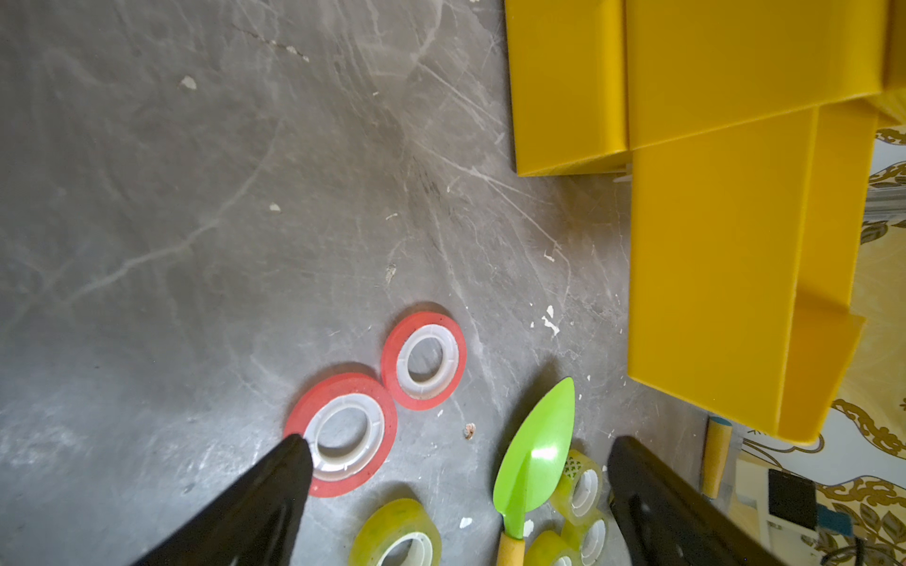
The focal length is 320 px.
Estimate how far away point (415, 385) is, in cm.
17.8
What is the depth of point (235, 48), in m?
0.13
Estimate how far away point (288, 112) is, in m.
0.14
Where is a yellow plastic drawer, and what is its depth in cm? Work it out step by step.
Pixel: (750, 195)
Edges: (736, 420), (756, 121)
Size in the image = √((756 - 736)² + (420 - 121)²) = 300 px
True size ≈ 10.9 cm
Distance = focal length · true size / size in the image = 320 · 10.9 / 300 = 11.6 cm
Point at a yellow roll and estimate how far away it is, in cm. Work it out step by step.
Pixel: (398, 523)
Edges: (359, 532), (438, 532)
Size in the image = 438 - 359 = 79 px
True size ≈ 4.4 cm
Distance = focal length · true size / size in the image = 320 · 4.4 / 79 = 17.8 cm
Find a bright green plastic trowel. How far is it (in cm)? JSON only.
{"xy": [530, 472], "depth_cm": 24.2}
